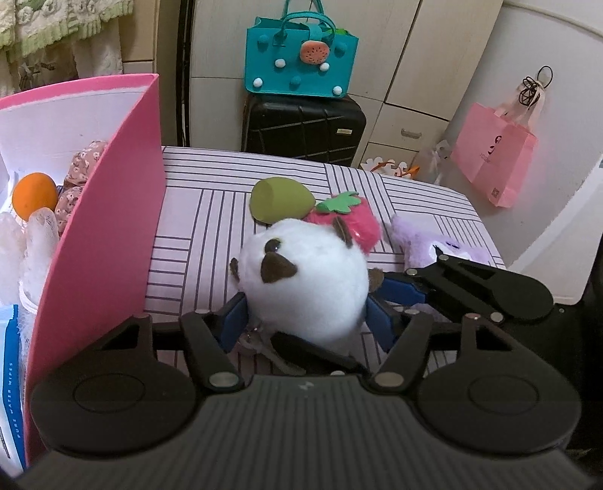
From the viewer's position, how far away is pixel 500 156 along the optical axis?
0.675 meters

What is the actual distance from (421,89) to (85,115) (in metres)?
1.046

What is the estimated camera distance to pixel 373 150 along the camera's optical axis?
1.092m

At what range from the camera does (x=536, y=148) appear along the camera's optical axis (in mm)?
583

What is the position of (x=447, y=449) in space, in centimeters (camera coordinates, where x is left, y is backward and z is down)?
(-2.4, -3.2, 3.6)

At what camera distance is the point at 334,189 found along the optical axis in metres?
0.280

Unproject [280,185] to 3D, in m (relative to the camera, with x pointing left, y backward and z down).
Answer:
(0.018, -0.211, -0.036)

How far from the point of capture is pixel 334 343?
0.128 metres

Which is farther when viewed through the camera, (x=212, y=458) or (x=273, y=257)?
(x=273, y=257)

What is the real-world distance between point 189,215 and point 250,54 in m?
0.566

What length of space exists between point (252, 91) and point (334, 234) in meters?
0.672

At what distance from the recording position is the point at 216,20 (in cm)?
61.6

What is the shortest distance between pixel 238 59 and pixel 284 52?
0.218 meters

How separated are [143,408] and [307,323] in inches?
3.58

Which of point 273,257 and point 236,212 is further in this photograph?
point 236,212

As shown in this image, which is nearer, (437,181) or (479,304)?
(479,304)

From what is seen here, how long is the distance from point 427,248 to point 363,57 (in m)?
0.826

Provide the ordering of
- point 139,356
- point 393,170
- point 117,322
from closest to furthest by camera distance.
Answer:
point 139,356, point 117,322, point 393,170

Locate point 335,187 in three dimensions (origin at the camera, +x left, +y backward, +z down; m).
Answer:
(-0.032, -0.283, -0.046)

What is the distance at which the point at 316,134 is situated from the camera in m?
0.750

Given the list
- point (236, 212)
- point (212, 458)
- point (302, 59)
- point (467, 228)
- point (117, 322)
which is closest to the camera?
point (212, 458)

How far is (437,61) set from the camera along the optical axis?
2.589 feet

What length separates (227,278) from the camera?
0.189 meters
